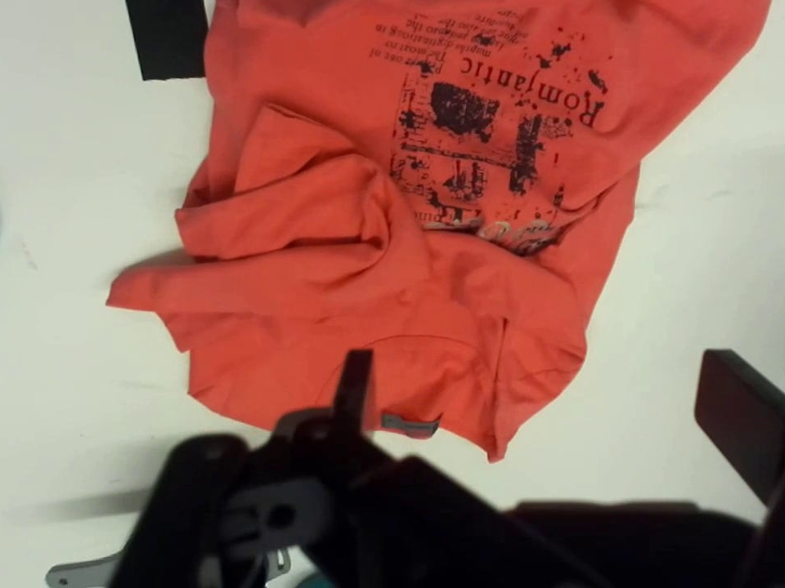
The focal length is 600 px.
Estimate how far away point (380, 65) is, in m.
0.406
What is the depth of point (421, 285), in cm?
44.9
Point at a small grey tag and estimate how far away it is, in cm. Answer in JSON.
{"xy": [419, 429], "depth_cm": 51.1}
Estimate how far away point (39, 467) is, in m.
0.536
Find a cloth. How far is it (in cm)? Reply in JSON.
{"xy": [404, 217], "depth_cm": 42.4}
